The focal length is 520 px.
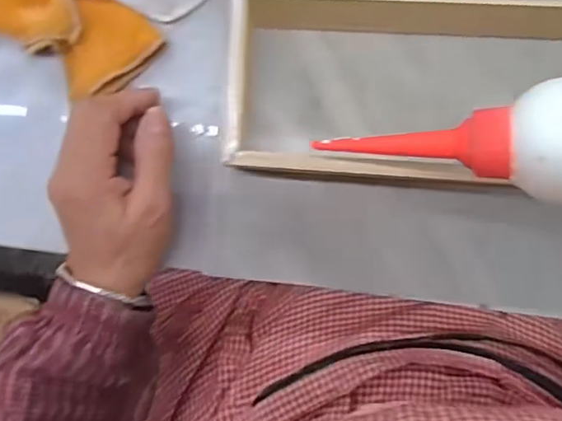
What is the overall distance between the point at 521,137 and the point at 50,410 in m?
0.258

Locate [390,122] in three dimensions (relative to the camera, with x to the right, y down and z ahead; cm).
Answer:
(6.8, -5.7, 32.9)

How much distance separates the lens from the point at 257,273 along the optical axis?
337 millimetres

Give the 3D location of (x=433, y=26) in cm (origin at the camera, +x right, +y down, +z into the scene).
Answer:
(9.3, -11.4, 31.6)

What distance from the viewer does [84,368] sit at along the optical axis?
28.5 centimetres

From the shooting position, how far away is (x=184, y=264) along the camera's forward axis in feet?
1.114

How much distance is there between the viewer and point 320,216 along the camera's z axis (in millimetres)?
335

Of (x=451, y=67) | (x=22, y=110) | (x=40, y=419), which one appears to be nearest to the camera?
(x=40, y=419)

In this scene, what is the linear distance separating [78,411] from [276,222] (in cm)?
15.3

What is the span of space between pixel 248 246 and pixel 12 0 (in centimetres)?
22.5

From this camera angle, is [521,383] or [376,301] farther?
[376,301]

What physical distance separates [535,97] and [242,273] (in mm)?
200

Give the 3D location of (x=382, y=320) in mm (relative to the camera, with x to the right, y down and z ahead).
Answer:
(67, 71, 368)

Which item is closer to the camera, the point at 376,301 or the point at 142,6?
the point at 142,6

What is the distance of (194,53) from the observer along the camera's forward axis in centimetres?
34.1

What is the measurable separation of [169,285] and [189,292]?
0.018 metres

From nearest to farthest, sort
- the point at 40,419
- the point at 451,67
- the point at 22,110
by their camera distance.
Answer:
the point at 40,419 → the point at 451,67 → the point at 22,110

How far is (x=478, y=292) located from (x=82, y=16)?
0.305 metres

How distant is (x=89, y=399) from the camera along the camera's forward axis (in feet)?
0.978

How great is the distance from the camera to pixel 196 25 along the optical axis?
340 millimetres

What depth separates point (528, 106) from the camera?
7.95 inches

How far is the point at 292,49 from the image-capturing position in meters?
0.325

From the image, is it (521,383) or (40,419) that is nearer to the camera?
(40,419)
